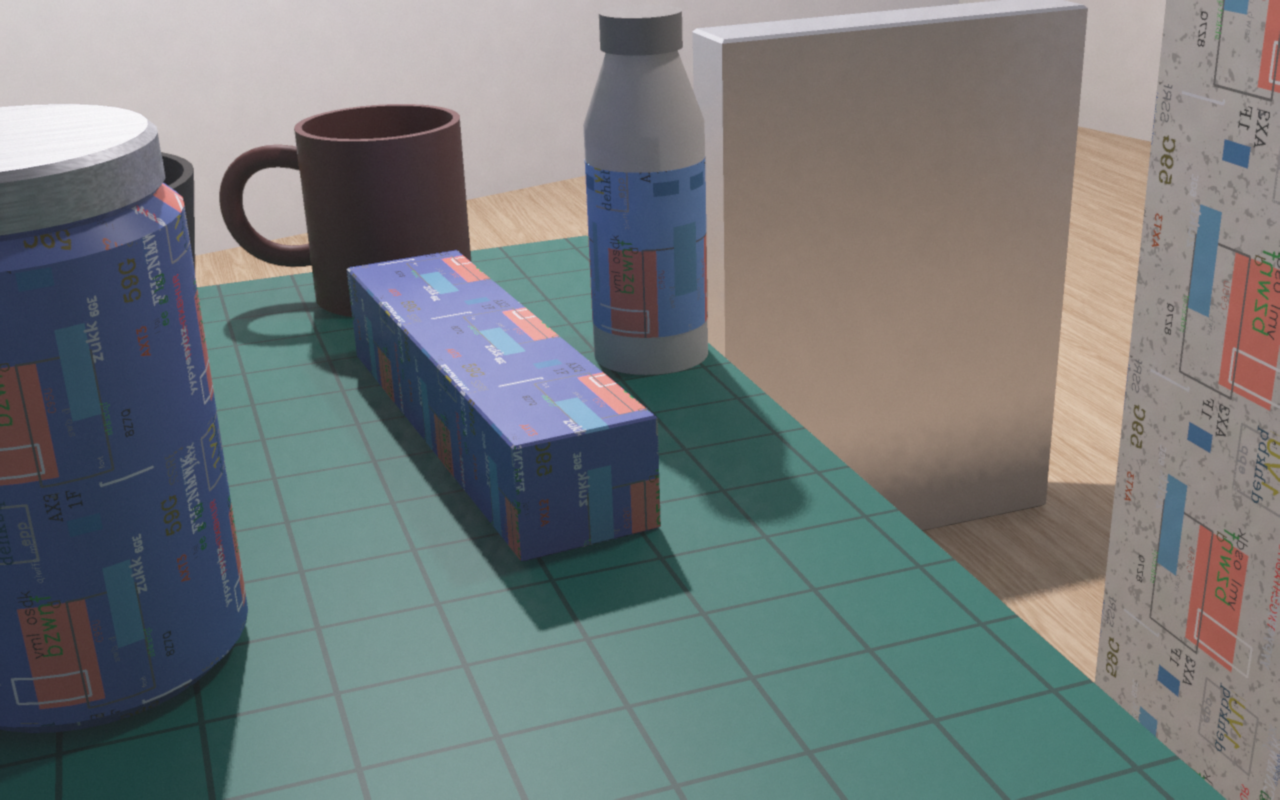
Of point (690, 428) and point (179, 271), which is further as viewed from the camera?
point (690, 428)

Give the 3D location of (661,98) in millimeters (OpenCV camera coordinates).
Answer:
(8, -107, 528)

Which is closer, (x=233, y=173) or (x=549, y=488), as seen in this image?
(x=549, y=488)

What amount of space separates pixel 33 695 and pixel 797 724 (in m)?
0.182

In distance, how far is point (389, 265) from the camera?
1.888 feet

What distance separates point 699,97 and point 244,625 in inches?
55.97

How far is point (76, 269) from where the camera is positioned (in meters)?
0.322

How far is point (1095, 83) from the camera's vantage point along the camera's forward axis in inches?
158.47

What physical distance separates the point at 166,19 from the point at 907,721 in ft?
9.969

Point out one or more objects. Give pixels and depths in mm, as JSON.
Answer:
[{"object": "box", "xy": [507, 405], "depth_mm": 446}]

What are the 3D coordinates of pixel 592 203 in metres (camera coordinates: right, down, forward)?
(-0.018, -0.073, 0.549)

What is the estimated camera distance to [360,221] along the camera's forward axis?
0.615 meters

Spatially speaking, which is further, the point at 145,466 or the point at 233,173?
the point at 233,173

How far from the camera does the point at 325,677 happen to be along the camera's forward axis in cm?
38.2

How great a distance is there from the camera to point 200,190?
10.594ft

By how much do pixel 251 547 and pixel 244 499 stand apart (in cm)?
3.4

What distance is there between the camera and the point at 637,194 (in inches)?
21.09

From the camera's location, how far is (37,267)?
12.48 inches
